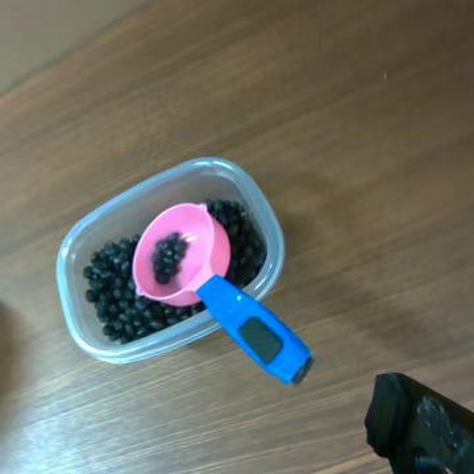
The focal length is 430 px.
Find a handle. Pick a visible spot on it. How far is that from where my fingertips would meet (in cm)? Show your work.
Where the fingertips would meet: at (173, 393), depth ≈ 9.5 cm
Handle: at (265, 337), depth ≈ 22.7 cm
Forward = object depth - fingertip depth = 22.7 - 9.5 = 13.2 cm
Right of the fingertips ≈ 4.8 cm
Down from the fingertips ≈ 1.9 cm
Distance = √(forward² + right² + down²) = √(13.2² + 4.8² + 1.9²) = 14.2 cm
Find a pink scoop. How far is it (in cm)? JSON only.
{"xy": [186, 219], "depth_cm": 32.4}
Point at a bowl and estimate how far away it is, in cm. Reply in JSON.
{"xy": [207, 178], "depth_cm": 31.7}
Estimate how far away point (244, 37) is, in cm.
43.7
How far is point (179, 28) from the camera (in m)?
0.476
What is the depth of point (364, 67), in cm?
37.4
